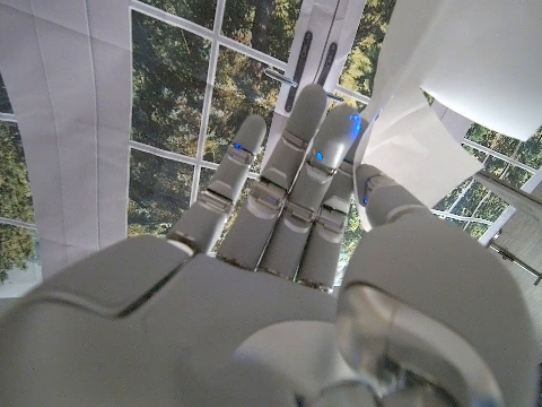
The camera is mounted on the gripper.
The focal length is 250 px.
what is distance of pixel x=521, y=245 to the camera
124.4 centimeters
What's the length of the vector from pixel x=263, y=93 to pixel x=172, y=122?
16.9 centimeters
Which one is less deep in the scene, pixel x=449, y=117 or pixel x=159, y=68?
Pixel x=159, y=68
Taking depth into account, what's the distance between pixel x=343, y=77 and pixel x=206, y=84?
24.7 centimeters
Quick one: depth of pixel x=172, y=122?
48.3 centimeters
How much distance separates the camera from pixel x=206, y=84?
45.9 centimeters
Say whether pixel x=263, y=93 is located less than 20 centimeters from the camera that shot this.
No
